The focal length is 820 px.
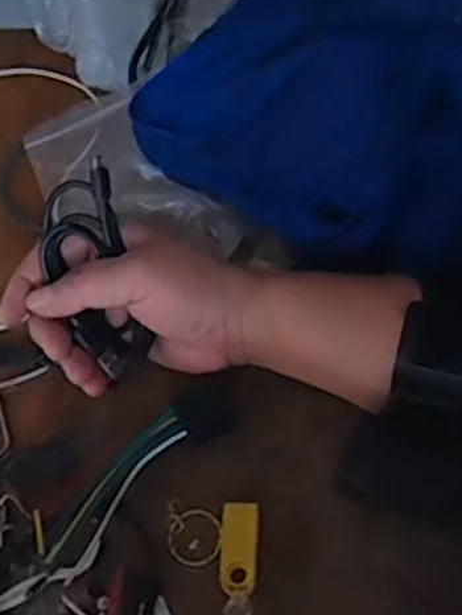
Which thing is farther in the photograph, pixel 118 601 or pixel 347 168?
pixel 347 168

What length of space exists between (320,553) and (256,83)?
0.789 ft

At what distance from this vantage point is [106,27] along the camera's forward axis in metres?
0.511

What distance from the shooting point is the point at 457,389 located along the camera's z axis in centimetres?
34.5

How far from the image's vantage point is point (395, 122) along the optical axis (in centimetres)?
42.5

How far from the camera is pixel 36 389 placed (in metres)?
0.422

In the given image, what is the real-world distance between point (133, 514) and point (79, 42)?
29.1 centimetres

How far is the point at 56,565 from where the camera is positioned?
375 mm

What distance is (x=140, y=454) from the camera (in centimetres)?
39.6

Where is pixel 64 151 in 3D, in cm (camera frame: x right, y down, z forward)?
(-10.0, -9.4, 49.0)

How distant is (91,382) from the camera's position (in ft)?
1.280

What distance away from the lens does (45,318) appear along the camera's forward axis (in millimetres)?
385

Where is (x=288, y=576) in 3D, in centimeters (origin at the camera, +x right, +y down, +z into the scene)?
(2.5, 11.7, 36.7)

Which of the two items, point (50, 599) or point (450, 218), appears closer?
point (50, 599)

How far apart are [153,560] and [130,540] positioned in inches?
0.57

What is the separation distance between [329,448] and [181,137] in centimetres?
18.8

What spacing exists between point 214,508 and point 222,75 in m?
0.230

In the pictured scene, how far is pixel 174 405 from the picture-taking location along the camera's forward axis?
0.411 metres

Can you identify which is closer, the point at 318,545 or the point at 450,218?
the point at 318,545

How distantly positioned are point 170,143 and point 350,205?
0.356 ft

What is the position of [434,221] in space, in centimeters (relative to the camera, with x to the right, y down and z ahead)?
(10.7, -4.5, 42.7)
